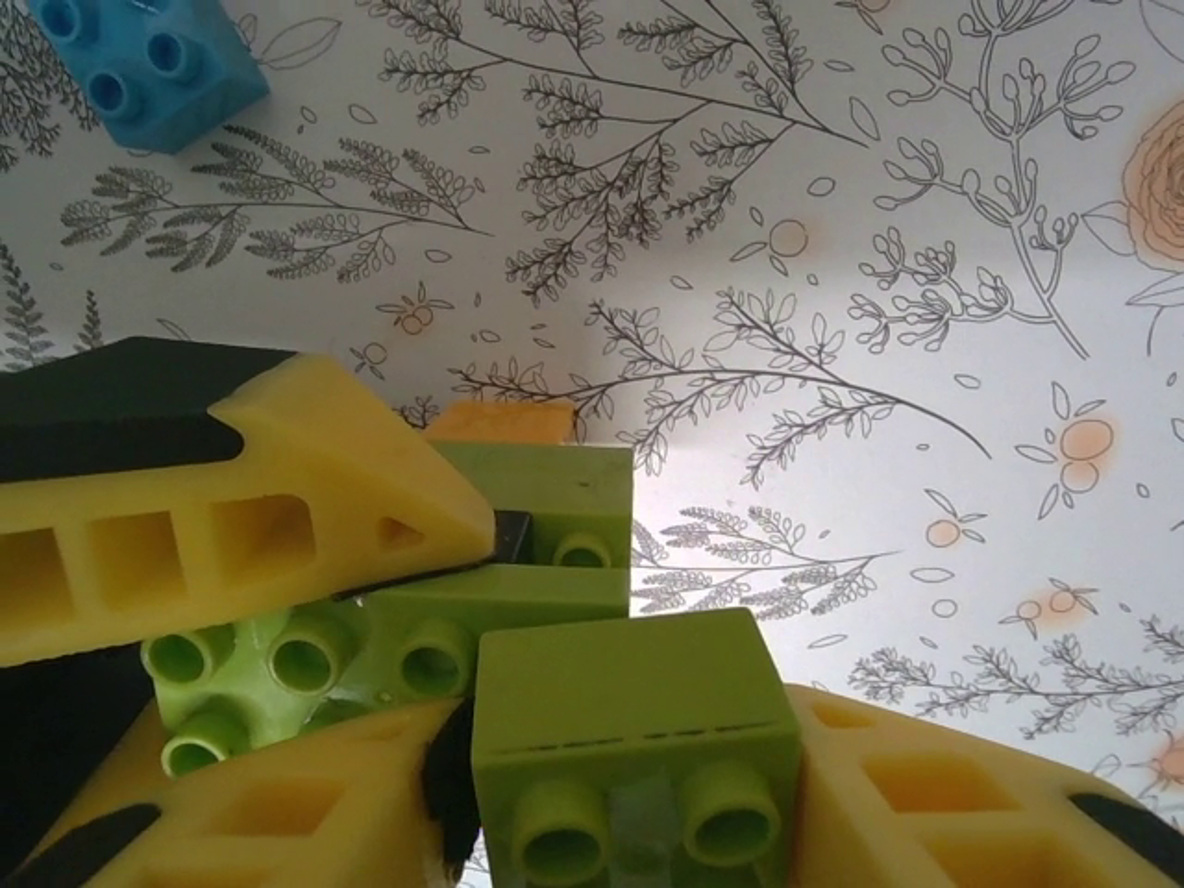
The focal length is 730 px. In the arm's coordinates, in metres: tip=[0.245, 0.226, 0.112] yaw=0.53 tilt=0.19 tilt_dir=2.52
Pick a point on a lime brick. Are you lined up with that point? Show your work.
Lime brick: at (629, 703)
Going straight down, the gripper lands at: (606, 718)
Offset right in the image: about 0.003 m
Offset up in the image: about 0.013 m
Image right, in the arm's axes = (cos(yaw), sin(yaw)) = (cos(0.53), sin(0.53)) = (0.863, 0.506)
Image up, in the arm's axes = (-sin(yaw), cos(yaw)) = (-0.506, 0.863)
Move = offset right * image right + offset up * image up = 0.003 * (0.863, 0.506) + 0.013 * (-0.506, 0.863) = (-0.004, 0.013) m
Target = tip + move = (0.245, 0.226) + (-0.004, 0.013) = (0.241, 0.239) m
Distance to move = sqrt((-0.004)^2 + 0.013^2) = 0.014 m
Lined up (within 0.02 m)? 0.014 < 0.02, so yes
